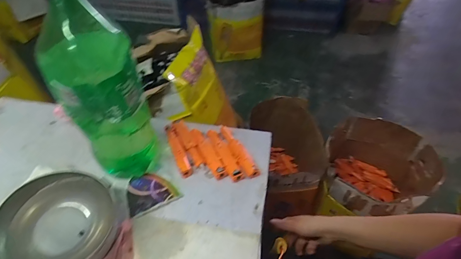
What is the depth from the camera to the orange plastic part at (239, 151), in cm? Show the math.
Opposite edges: (224, 126), (254, 176)
Actual size parallel to the image plane ≈ 11.0 cm
Apparent size = √((254 − 224)² + (176 − 126)²) = 58 px
Focal length ≈ 280 px
Depth = focal length × actual size ÷ apparent size = 280 × 11.0 ÷ 58 = 53.1 cm
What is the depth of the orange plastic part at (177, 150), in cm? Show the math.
Opposite edges: (168, 125), (188, 176)
Actual size parallel to the image plane ≈ 10.2 cm
Apparent size = √((188 − 168)² + (176 − 125)²) = 55 px
Depth = focal length × actual size ÷ apparent size = 280 × 10.2 ÷ 55 = 51.9 cm
